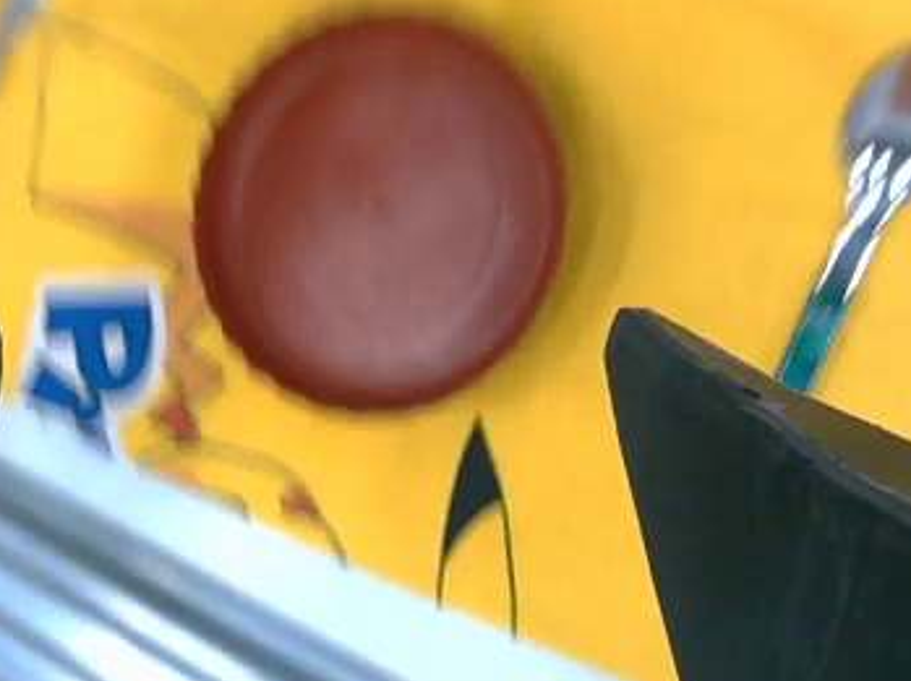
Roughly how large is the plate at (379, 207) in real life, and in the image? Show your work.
Physical size ≈ 16.9 cm
Edges: (379, 14), (379, 408)
Size in the image = 408 - 14 = 394 px
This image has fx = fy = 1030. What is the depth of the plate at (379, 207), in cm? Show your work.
Distance = focal length · physical size / size in the image = 1030 · 16.9 / 394 = 44.2 cm
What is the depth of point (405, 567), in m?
0.43
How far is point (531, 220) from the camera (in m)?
0.41
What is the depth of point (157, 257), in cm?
49.4
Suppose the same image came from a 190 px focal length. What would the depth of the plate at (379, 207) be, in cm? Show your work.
Distance = focal length · physical size / size in the image = 190 · 16.9 / 394 = 8.1 cm
